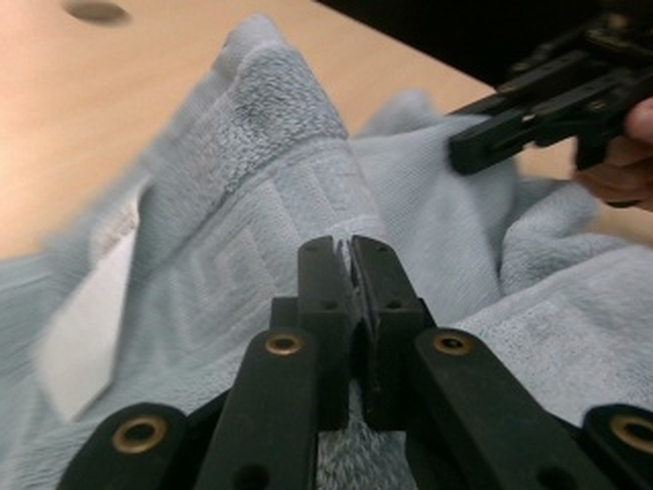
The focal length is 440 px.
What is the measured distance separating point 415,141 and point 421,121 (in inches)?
0.95

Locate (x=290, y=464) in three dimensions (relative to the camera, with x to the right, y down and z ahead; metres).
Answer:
(-0.004, 0.024, 0.049)

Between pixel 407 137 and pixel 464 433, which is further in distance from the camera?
pixel 407 137

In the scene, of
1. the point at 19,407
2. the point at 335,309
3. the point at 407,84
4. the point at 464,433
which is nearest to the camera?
the point at 464,433

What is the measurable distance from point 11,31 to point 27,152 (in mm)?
146

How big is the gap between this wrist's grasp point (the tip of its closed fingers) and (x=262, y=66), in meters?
0.094

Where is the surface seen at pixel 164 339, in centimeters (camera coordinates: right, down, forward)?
(-6.5, 3.8, 17.3)

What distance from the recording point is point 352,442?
0.291 feet

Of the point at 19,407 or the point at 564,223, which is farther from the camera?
the point at 564,223

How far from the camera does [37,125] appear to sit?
257 mm

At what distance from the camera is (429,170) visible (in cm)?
22.2

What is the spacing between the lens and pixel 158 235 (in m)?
0.187

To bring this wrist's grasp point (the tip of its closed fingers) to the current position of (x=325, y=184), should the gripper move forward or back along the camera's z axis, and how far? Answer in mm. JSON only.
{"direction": "forward", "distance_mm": 30}

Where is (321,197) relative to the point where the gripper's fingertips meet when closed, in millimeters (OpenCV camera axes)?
(-5, -23, 28)

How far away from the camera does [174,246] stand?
184 mm

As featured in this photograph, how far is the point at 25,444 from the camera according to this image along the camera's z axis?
0.455 ft

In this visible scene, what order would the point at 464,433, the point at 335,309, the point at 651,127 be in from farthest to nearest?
the point at 651,127, the point at 335,309, the point at 464,433

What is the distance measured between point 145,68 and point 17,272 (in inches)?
8.36

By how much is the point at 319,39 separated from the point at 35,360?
0.406m

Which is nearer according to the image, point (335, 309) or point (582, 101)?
point (335, 309)

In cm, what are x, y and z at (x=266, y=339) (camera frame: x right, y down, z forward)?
(-1.0, 1.6, 7.2)

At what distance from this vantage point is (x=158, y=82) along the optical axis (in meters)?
0.326

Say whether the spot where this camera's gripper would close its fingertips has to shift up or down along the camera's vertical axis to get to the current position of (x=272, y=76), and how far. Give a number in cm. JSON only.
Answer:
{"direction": "up", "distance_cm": 7.0}

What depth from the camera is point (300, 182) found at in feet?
0.483

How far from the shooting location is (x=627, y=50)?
0.225 m

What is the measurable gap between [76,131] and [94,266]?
12.6 cm

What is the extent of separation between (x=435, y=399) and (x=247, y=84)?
138mm
